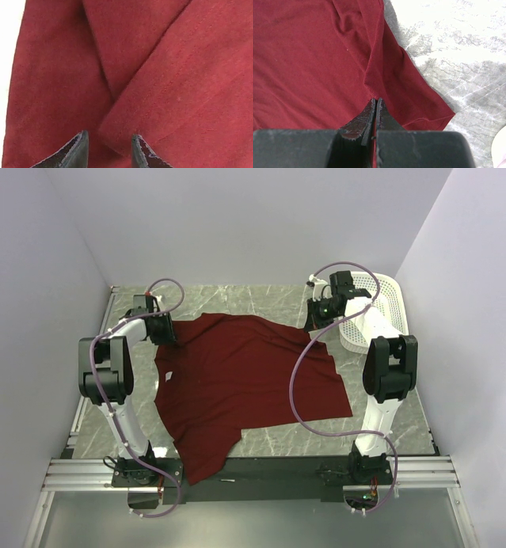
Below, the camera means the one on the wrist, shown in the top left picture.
> Robot, is the dark red t-shirt at [207, 67] under 6cm from your finger tips? Reply YES or NO.
NO
